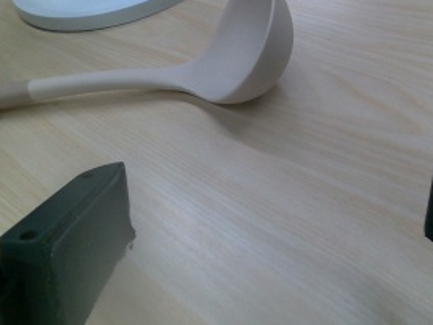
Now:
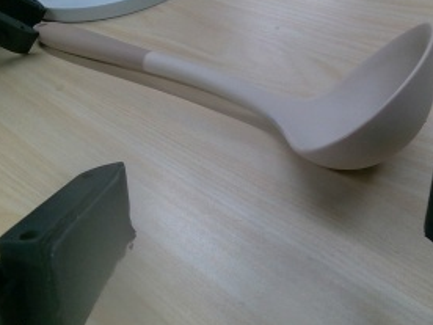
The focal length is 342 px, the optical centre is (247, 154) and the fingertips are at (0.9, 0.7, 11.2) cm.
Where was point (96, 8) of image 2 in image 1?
[94, 17]
